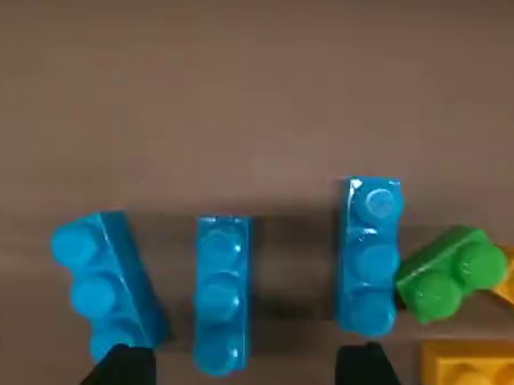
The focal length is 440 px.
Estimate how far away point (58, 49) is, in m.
0.306
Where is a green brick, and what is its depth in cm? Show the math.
Position in the image: (449, 271)
Endpoints: (403, 303), (493, 243)
Span in the image = √((493 − 403)² + (303 − 243)²) = 108 px
Physical span ≈ 6.2 cm
Depth = focal length × physical span ÷ span in the image = 440 × 6.2 ÷ 108 = 25.3 cm
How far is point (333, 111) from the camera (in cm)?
30.2
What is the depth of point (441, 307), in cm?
25.0
